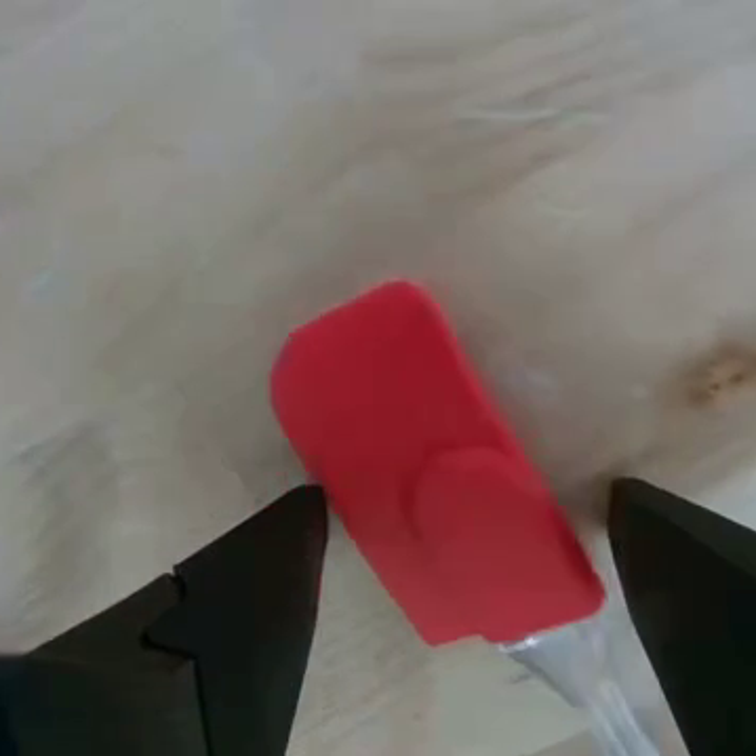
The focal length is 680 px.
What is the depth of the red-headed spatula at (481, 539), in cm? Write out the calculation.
Real size ≈ 3.0 cm
Endpoints: (391, 595), (550, 497)
Apparent size = √((550 − 391)² + (595 − 497)²) = 187 px
Distance = focal length × real size / apparent size = 680 × 3.0 / 187 = 10.9 cm
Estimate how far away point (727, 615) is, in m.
0.074
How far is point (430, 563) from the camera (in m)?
0.108
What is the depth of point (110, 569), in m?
0.128
